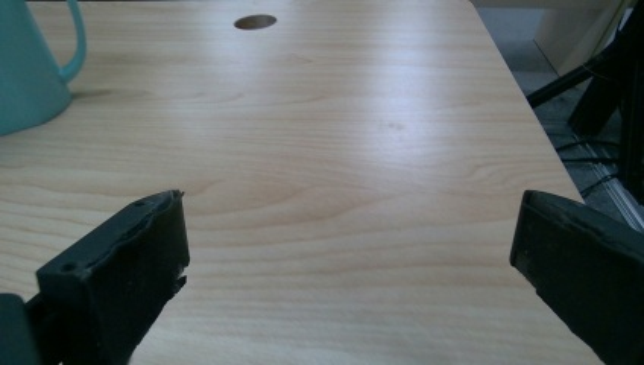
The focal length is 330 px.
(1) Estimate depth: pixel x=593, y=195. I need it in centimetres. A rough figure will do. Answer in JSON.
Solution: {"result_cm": 100}
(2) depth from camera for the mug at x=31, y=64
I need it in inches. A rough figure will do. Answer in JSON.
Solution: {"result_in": 9}
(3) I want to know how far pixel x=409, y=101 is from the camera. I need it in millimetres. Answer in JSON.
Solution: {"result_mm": 248}
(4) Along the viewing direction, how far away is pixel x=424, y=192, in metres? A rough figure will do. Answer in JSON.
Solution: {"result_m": 0.18}
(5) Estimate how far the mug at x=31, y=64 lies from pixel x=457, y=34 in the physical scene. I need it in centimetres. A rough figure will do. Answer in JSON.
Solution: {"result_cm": 36}
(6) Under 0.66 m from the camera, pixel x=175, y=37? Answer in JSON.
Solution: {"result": true}
